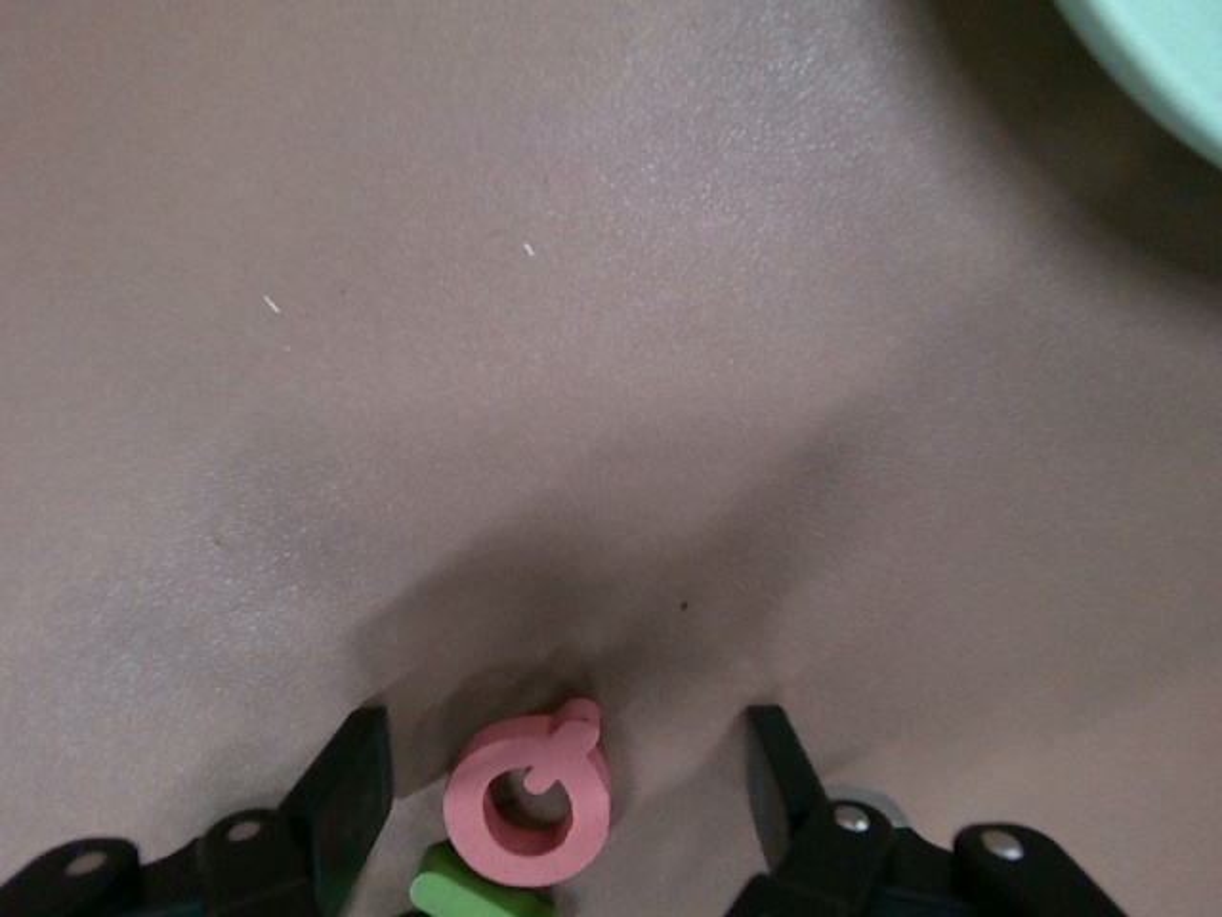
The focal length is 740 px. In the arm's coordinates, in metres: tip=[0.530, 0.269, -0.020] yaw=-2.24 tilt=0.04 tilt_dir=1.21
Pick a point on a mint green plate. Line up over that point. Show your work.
Mint green plate: at (1159, 46)
Where the gripper would land: (566, 730)
Error right in the image ~ 0.090 m
Error up in the image ~ 0.123 m
Image right, in the arm's axes = (cos(yaw), sin(yaw)) = (cos(-2.24), sin(-2.24)) = (-0.620, -0.784)
Image up, in the arm's axes = (-sin(yaw), cos(yaw)) = (0.784, -0.620)
Move = error right * image right + error up * image up = 0.090 * (-0.620, -0.784) + 0.123 * (0.784, -0.620) = (0.041, -0.147) m
Goal = tip + move = (0.530, 0.269) + (0.041, -0.147) = (0.571, 0.122) m
Distance to move = sqrt(0.041**2 + (-0.147)**2) = 0.153 m
Lined up to begin with (within 0.02 m)? 0.153 >= 0.02, so no
